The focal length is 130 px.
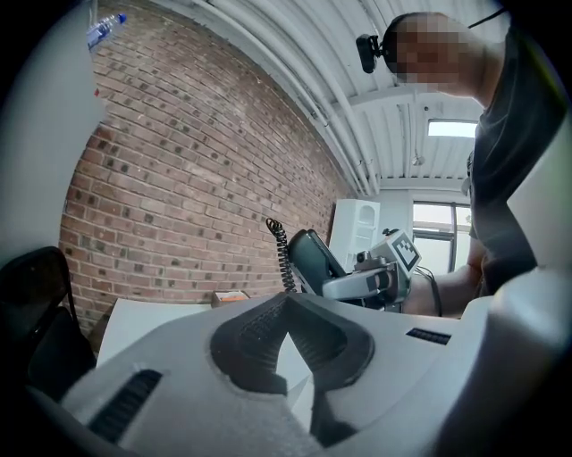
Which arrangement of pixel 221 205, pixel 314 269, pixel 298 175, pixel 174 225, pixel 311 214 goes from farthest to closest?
pixel 311 214
pixel 298 175
pixel 221 205
pixel 174 225
pixel 314 269

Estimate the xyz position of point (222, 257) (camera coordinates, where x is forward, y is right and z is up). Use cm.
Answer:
(74.4, -36.9, -19.0)

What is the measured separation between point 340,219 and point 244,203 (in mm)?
1253

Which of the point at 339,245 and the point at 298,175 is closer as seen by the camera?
the point at 298,175

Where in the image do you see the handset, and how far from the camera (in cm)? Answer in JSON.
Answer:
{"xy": [312, 257], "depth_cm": 17.8}

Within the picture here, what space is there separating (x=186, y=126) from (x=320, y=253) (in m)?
0.862

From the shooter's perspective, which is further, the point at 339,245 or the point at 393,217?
the point at 393,217

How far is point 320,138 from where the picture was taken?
4.825ft

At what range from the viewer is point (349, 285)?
153 millimetres

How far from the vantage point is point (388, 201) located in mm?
2280

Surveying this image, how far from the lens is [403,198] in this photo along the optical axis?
211.4cm

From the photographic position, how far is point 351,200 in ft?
5.235

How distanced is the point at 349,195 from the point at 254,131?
6.813ft

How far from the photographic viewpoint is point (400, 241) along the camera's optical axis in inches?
6.91

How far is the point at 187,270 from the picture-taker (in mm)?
598

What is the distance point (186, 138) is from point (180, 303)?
868 millimetres

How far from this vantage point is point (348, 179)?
223.5cm

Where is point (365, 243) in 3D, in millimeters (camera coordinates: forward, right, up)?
(1417, 923, -206)
